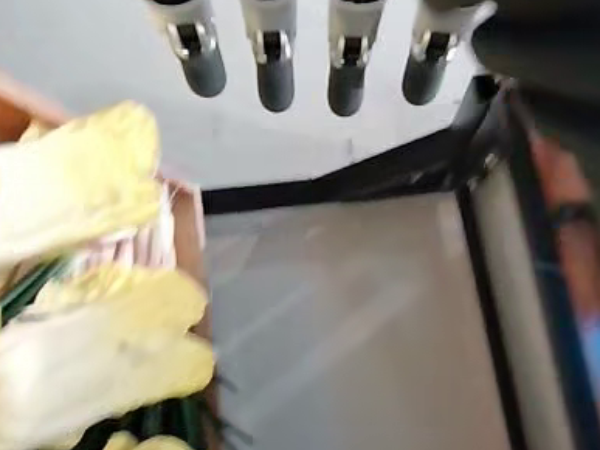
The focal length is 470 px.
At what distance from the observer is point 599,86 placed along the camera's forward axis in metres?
0.057

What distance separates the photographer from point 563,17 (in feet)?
0.183

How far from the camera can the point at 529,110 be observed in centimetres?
7.1

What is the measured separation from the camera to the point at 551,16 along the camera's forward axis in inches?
2.22

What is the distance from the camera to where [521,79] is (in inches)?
2.63

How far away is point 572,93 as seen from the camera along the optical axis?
0.061m

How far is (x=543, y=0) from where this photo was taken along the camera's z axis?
5.6cm

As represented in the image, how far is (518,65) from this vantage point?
0.213ft
